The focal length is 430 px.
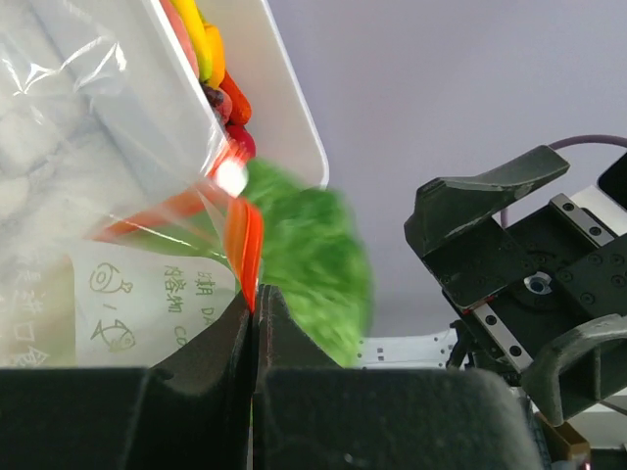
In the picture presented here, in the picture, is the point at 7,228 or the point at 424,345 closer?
the point at 7,228

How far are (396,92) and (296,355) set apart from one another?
2.243 feet

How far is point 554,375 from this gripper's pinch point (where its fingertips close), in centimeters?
12.7

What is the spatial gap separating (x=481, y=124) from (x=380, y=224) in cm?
23.7

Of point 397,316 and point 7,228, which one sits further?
point 397,316

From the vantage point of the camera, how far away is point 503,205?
0.249m

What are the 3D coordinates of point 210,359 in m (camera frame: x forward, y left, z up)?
(0.080, 0.020, -0.024)

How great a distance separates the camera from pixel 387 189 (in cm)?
77.6

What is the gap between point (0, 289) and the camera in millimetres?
319

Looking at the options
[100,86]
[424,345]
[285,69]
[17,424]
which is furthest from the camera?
[285,69]

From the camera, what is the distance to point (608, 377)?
20.9 cm

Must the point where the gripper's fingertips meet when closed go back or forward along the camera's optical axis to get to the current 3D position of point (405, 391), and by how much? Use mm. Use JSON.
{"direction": "back", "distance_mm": 115}

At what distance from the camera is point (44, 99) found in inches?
15.55

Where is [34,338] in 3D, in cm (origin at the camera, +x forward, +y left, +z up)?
(33.7, 23.5, -8.7)

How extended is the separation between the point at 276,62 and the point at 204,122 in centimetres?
29.6

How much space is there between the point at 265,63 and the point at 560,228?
1.688ft

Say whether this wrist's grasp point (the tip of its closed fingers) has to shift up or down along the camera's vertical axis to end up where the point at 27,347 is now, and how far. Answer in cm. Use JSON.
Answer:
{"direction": "down", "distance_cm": 7.3}

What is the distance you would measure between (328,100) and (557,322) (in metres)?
0.570

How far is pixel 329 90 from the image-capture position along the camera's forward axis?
0.722 metres

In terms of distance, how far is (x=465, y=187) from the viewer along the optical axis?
0.211 m

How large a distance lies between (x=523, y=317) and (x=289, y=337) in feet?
0.658

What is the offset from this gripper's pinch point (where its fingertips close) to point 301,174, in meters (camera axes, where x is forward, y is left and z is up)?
(0.587, 0.003, 0.124)

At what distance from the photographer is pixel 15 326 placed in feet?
1.064

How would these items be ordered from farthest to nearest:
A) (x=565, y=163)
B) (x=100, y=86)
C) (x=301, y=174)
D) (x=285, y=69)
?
(x=301, y=174) → (x=285, y=69) → (x=100, y=86) → (x=565, y=163)

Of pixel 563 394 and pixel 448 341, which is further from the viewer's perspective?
pixel 448 341

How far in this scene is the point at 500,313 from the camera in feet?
0.830

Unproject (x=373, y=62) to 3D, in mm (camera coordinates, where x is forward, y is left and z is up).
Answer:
(691, -95, 277)
